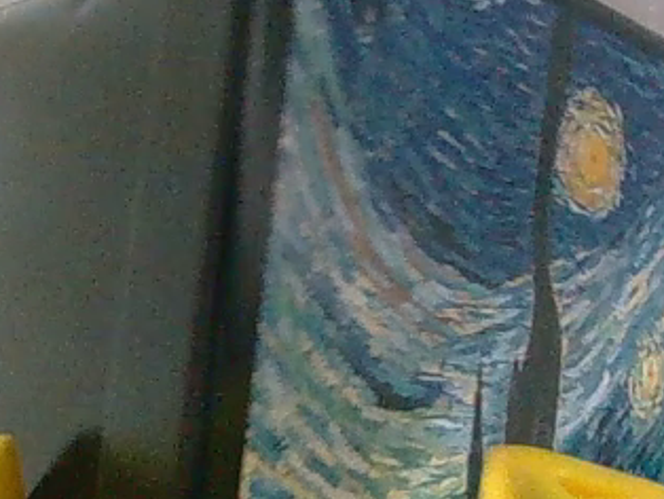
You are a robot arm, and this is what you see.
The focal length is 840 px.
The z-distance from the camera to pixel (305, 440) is 8 cm.
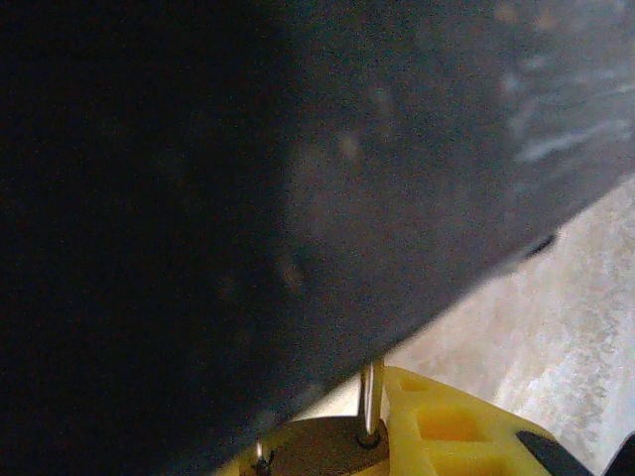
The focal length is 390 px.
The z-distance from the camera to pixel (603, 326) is 35 cm.
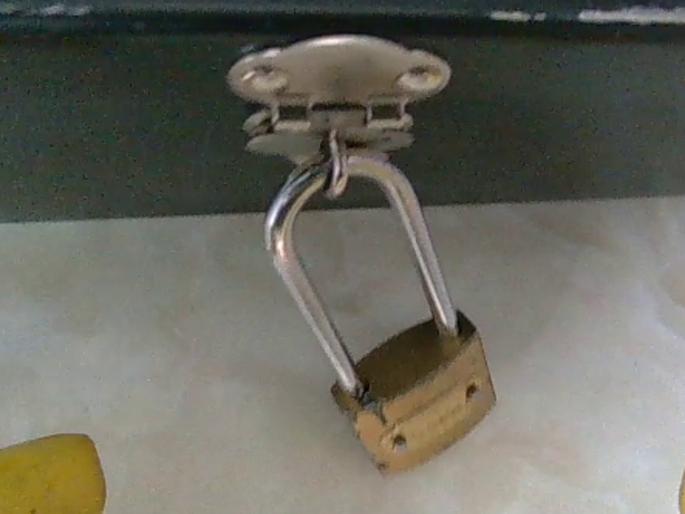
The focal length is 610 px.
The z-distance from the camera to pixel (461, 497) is 13 cm.
